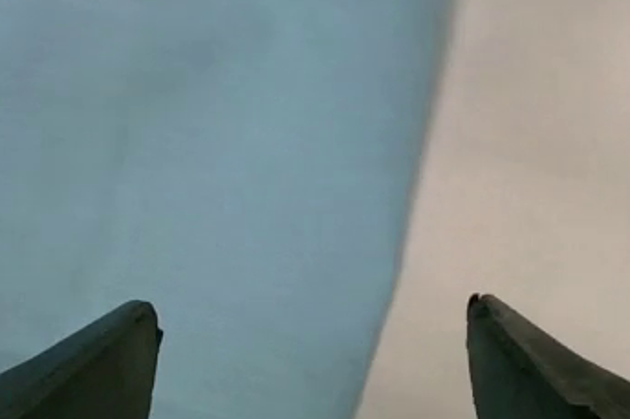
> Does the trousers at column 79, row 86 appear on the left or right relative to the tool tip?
Left.
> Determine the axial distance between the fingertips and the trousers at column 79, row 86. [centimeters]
21.2 centimeters.
